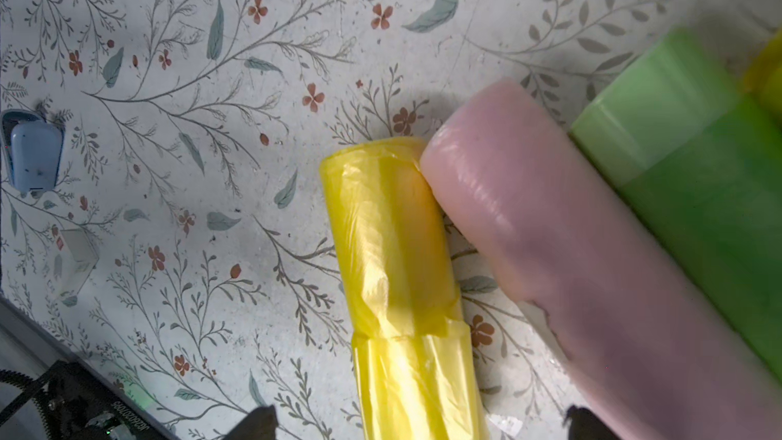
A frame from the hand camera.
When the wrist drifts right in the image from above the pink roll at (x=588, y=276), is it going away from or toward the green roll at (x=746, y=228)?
toward
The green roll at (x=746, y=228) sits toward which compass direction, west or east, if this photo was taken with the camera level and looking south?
west
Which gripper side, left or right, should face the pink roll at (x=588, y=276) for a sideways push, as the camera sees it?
right
